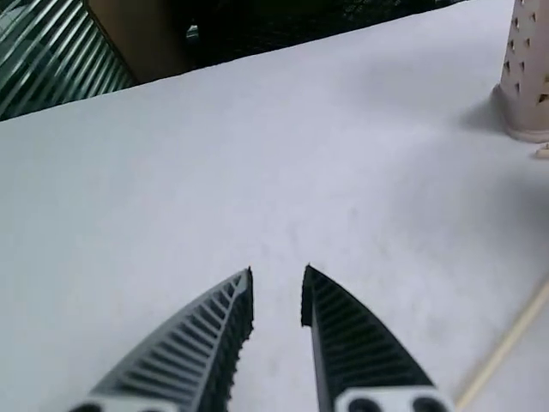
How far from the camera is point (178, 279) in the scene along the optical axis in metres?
0.277

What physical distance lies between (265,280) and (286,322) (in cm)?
3.4

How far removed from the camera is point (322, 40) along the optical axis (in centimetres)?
43.2

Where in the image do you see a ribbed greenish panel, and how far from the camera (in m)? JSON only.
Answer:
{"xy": [51, 61], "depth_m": 0.759}

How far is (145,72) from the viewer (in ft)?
3.618

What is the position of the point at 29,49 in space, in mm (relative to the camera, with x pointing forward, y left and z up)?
(705, 448, 286)

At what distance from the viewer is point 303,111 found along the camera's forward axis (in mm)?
362

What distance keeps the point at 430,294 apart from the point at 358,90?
21.0cm

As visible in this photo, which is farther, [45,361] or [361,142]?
[361,142]

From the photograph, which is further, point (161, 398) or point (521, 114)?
point (521, 114)

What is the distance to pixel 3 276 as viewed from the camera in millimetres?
324

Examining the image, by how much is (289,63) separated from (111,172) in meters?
0.218

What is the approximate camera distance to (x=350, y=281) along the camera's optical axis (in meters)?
0.242

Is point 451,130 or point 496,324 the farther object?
point 451,130

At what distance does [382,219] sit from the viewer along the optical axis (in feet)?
0.869

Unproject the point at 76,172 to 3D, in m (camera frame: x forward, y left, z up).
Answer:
(0.394, 0.201, 0.035)

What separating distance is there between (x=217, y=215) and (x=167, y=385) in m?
0.228

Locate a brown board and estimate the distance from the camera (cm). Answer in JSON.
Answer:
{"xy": [138, 35], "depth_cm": 103.7}

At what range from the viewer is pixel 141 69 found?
1.093 meters
